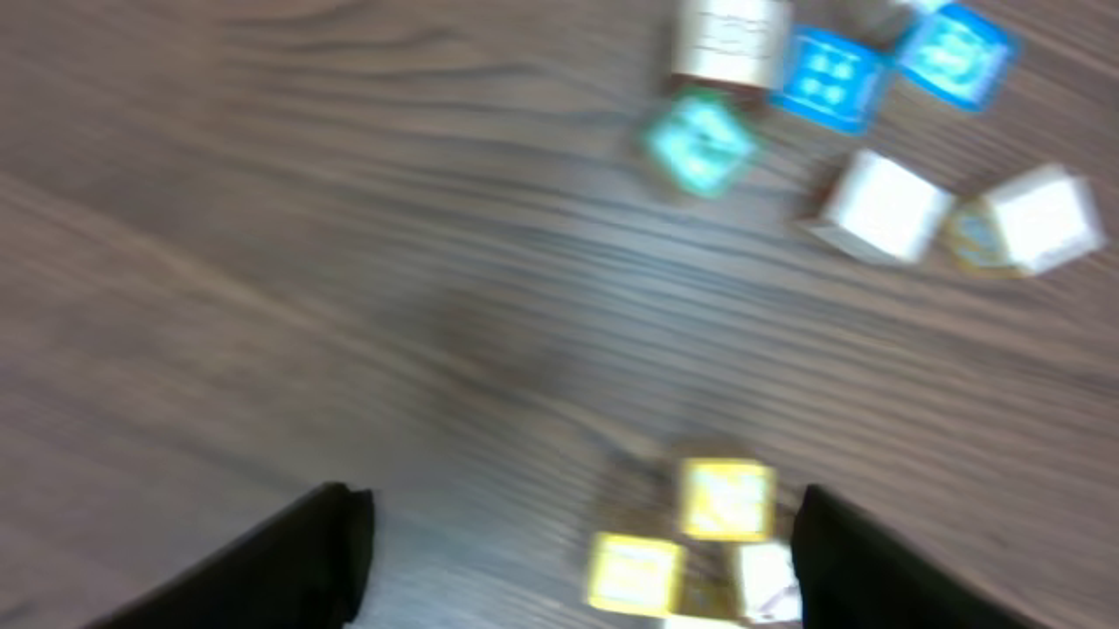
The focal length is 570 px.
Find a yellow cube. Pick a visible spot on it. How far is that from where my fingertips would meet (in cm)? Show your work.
Where the fingertips would meet: pixel (555, 516), depth ~ 9.5 cm
Yellow cube: pixel (639, 561), depth ~ 21.3 cm
Forward = object depth - fingertip depth = 21.3 - 9.5 = 11.8 cm
Right of the fingertips ~ 3.0 cm
Down from the fingertips ~ 5.9 cm
Distance = sqrt(forward**2 + right**2 + down**2) = sqrt(11.8**2 + 3.0**2 + 5.9**2) = 13.5 cm
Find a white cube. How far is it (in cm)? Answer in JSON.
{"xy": [887, 208], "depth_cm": 20.6}
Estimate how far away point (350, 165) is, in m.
0.227
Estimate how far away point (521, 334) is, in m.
0.236
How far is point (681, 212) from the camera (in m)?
0.234
